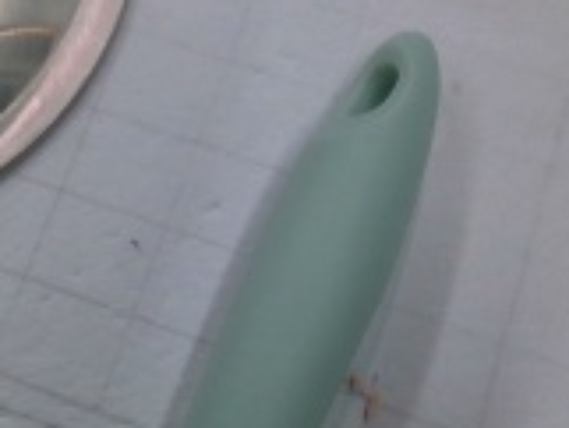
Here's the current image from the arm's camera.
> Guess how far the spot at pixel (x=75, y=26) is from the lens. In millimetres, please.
165 mm
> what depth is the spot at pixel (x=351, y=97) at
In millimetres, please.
164 mm
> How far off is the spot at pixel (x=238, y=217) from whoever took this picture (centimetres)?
16 cm
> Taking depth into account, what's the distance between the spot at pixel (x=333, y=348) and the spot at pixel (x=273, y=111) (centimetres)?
5 cm
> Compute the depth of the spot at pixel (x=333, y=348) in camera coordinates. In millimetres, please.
141 mm
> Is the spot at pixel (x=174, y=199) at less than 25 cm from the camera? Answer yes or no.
yes
